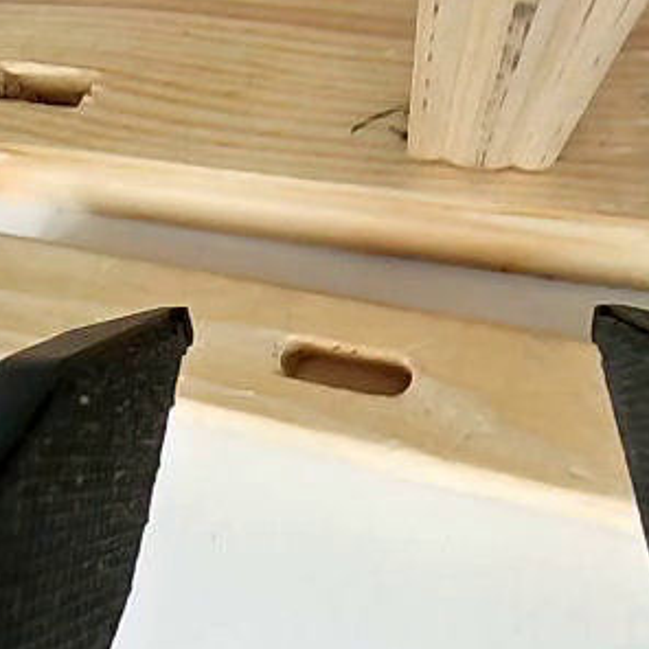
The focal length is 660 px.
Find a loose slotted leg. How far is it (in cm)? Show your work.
Location: (351, 371)
Edge pixels: (282, 437), (312, 291)
Size in the image = √((312 - 282)² + (437 - 291)²) = 149 px
True size ≈ 3.6 cm
Depth = focal length × true size / size in the image = 660 × 3.6 / 149 = 15.9 cm
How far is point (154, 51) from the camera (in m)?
0.195
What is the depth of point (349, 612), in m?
0.148
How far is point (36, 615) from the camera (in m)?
0.061
